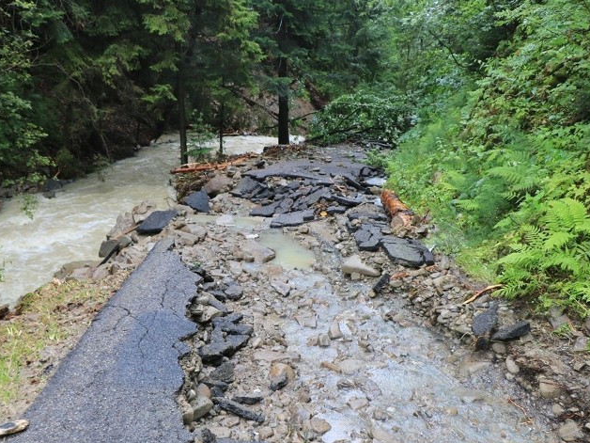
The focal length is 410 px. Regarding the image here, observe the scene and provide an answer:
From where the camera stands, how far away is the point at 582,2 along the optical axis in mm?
5005

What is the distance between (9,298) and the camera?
20.5 feet

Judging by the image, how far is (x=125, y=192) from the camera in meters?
11.3

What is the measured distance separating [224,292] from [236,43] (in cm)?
915

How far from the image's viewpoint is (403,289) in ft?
17.7

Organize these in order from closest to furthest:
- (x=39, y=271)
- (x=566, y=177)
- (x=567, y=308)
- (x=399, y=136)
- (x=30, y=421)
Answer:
(x=30, y=421), (x=567, y=308), (x=566, y=177), (x=39, y=271), (x=399, y=136)

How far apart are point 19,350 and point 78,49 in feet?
32.4

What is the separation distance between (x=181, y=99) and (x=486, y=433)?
11798 millimetres

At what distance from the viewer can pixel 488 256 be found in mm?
5134

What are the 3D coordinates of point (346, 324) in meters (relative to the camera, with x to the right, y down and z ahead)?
(0.58, 1.19, 4.80)

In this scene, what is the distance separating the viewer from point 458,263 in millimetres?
5404

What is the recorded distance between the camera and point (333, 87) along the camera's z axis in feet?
53.1

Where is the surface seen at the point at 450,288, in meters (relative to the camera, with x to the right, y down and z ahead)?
(1.82, 0.79, 5.01)

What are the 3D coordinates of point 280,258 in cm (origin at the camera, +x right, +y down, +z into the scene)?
(-25, 59, 660)

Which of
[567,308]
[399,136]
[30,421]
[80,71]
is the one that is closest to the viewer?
[30,421]

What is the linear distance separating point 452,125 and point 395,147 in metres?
4.56

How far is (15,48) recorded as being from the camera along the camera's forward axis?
7.79 meters

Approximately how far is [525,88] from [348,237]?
12.6 ft

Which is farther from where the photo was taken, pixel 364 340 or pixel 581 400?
pixel 364 340

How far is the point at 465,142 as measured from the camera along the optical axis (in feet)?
26.2

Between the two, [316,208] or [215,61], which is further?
[215,61]

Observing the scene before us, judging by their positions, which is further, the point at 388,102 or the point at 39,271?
the point at 388,102

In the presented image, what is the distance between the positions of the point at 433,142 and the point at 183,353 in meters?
7.56
